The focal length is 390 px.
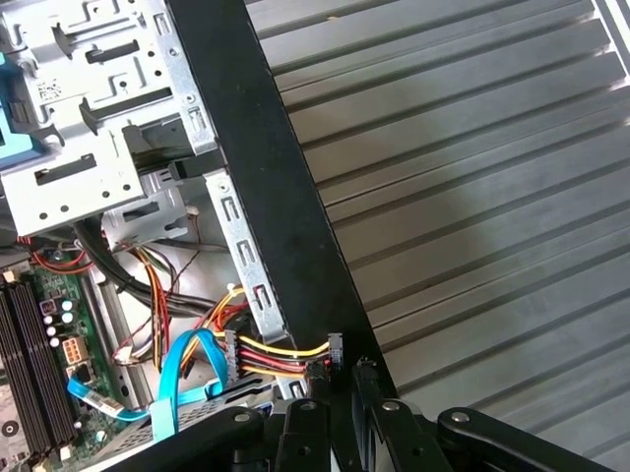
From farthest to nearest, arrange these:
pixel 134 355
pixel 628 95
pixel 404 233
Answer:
pixel 628 95 → pixel 404 233 → pixel 134 355

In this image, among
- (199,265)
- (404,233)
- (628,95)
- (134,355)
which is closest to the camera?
(134,355)

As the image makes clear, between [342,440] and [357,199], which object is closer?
[342,440]

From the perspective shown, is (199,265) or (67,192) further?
(199,265)

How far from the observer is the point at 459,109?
15.21 inches

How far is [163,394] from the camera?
5.98 inches

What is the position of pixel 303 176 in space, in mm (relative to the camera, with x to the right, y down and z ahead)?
(-5, -30, 184)

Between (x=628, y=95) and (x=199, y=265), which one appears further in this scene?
(x=628, y=95)

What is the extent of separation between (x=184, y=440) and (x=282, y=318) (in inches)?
3.51

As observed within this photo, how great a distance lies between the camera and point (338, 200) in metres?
0.366

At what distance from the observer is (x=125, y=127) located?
193 mm

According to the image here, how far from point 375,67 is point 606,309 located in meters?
0.328

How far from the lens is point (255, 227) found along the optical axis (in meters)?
0.180

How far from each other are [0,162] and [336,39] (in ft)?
1.021

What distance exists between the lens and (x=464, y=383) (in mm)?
355

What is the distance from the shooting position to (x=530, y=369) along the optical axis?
1.186 feet

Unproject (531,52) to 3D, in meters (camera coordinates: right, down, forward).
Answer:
(0.225, -0.196, 0.401)

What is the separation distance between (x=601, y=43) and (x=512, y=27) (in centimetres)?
9.9

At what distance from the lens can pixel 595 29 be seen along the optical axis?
1.344 ft

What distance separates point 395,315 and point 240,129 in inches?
9.36

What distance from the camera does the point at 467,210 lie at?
1.229 ft

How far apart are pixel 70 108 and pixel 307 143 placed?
0.711 ft

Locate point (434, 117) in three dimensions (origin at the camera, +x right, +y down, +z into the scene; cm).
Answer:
(11.8, -12.2, 38.3)
